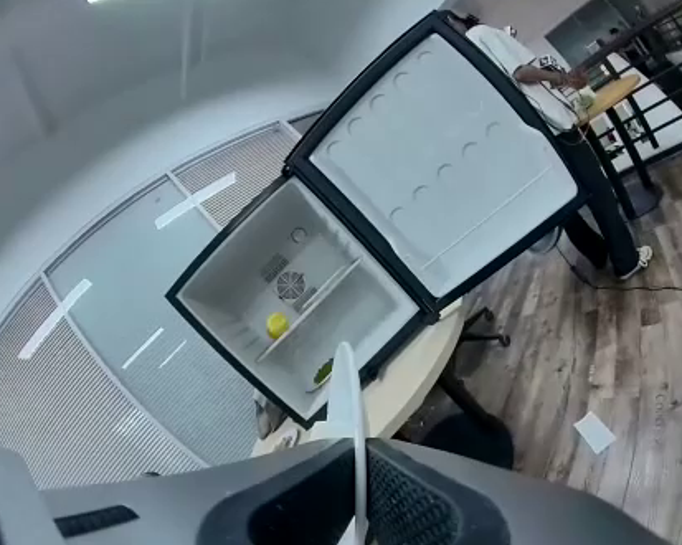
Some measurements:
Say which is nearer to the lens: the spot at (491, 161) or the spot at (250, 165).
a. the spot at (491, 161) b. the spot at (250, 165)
a
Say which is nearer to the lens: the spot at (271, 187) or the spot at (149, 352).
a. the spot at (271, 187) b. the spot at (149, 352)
a
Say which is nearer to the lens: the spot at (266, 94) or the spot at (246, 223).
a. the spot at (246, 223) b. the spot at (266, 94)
a
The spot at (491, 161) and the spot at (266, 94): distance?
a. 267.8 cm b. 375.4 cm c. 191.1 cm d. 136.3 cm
a
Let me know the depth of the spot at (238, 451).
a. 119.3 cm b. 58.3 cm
a
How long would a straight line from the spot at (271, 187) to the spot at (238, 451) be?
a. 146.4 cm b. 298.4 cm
a
